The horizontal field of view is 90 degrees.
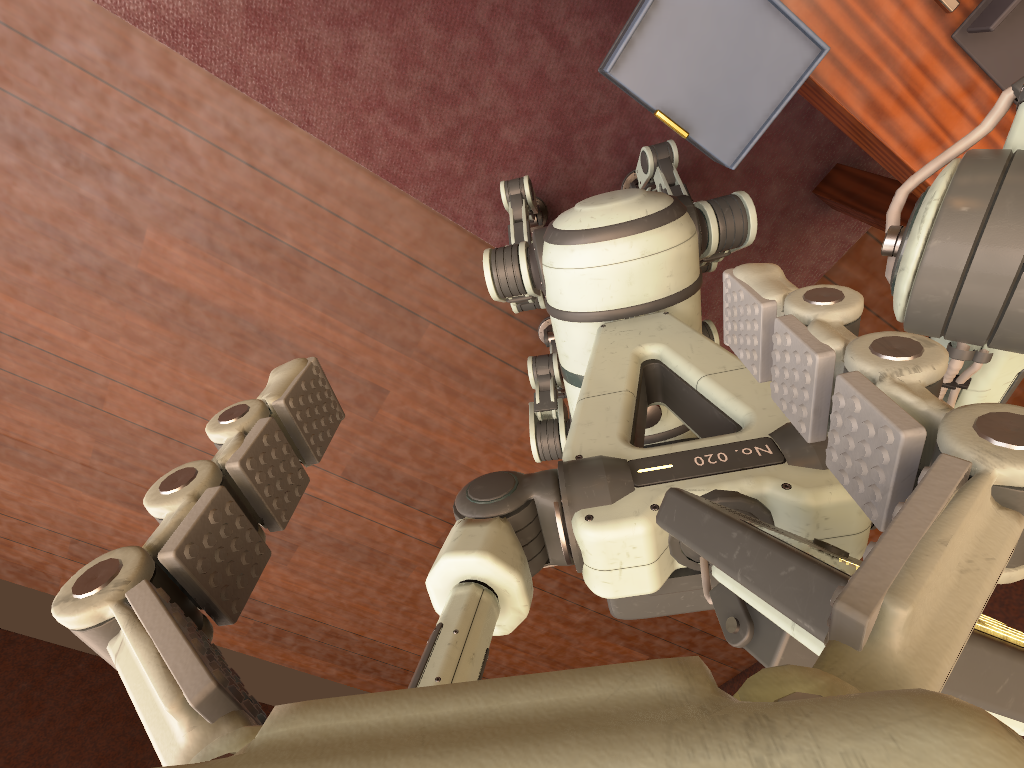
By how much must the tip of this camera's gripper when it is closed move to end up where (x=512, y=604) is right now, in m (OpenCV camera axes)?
(-0.001, 0.208, 0.309)

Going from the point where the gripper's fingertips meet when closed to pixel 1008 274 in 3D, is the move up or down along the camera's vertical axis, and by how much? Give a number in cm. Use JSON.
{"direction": "up", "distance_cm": 3.4}

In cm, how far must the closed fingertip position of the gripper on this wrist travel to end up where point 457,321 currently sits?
135.2

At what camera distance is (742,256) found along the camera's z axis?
1.364 m

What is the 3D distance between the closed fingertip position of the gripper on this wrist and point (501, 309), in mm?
1327

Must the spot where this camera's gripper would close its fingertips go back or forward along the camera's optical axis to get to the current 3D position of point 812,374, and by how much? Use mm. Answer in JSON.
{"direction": "back", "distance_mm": 51}

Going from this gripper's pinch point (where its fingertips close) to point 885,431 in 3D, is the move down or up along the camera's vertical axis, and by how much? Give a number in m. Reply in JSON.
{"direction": "down", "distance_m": 0.018}

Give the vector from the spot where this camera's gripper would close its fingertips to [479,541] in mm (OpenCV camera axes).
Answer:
(-31, 153, 314)

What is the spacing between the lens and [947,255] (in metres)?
0.217

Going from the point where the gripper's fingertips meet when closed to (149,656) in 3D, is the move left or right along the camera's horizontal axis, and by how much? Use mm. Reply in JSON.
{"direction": "left", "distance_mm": 53}

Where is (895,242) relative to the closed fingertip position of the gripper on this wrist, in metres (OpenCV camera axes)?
(0.199, -0.064, 0.118)

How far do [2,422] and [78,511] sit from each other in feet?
1.349

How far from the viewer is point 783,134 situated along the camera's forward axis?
120.9 cm

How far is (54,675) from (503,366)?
2494 millimetres

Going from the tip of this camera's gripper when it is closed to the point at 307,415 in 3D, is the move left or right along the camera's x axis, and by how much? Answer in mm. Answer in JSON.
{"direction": "left", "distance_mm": 58}

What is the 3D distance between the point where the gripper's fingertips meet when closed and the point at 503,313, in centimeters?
133.2

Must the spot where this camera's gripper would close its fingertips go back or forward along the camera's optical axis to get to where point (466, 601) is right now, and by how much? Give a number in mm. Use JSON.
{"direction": "forward", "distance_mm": 278}

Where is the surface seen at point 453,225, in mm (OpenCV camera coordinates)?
(-153, -415, 1337)

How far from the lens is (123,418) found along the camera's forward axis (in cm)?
166.5

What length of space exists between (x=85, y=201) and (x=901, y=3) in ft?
5.514
